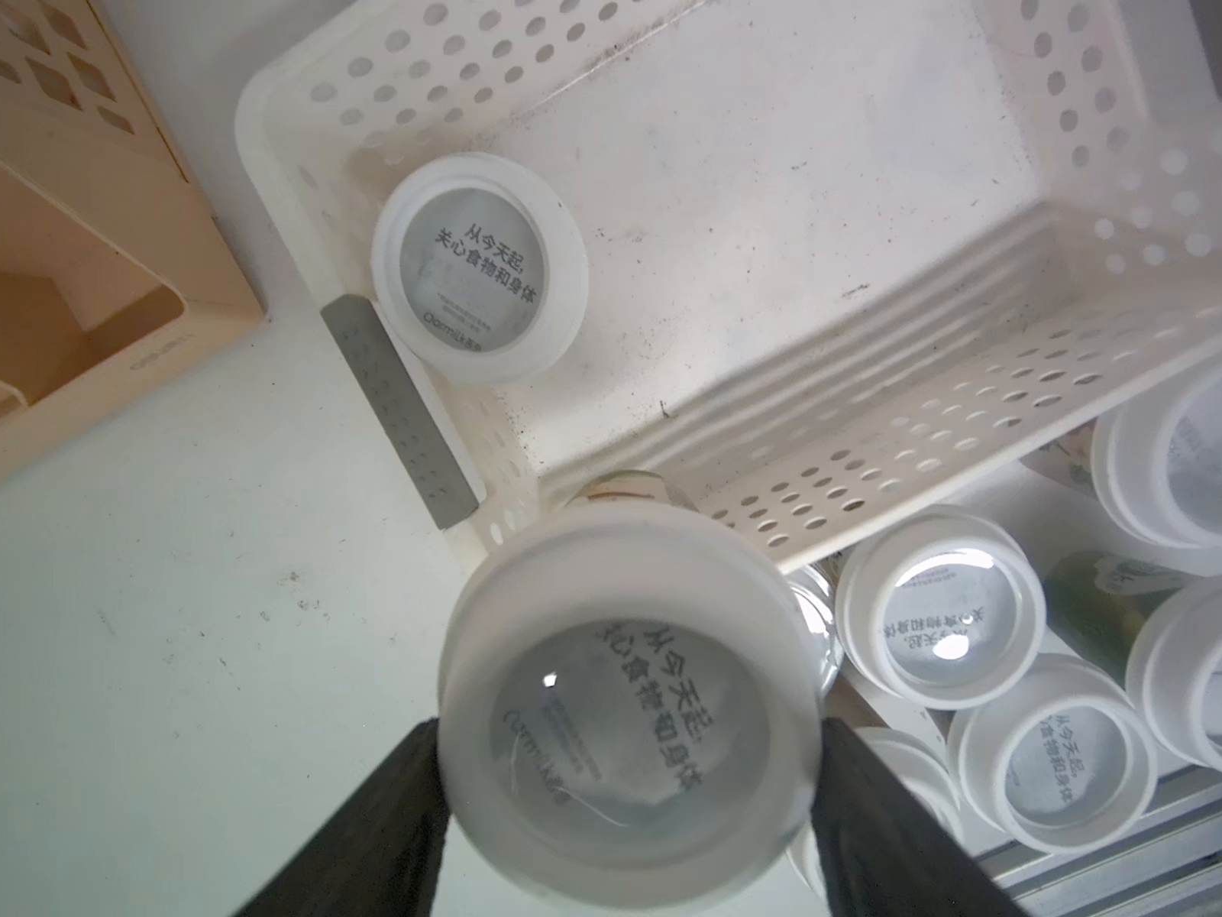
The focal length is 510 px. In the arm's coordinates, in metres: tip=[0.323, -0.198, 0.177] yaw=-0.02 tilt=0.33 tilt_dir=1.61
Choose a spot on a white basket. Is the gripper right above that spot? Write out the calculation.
White basket: pixel (915, 246)
Spot straight below the gripper: (634, 742)
Error right in the picture ~ 0.126 m
Error up in the picture ~ 0.118 m
Picture right, in the arm's axes = (cos(yaw), sin(yaw)) = (cos(-0.02), sin(-0.02)) = (1.000, -0.020)
Picture up, in the arm's axes = (-sin(yaw), cos(yaw)) = (0.020, 1.000)
Move = error right * picture right + error up * picture up = 0.126 * (1.000, -0.020) + 0.118 * (0.020, 1.000) = (0.128, 0.115) m
Target = tip + move = (0.323, -0.198) + (0.128, 0.115) = (0.451, -0.083) m
Length of the move = sqrt(0.128**2 + 0.115**2) = 0.172 m
Lined up (within 0.02 m)? 0.172 >= 0.02, so no
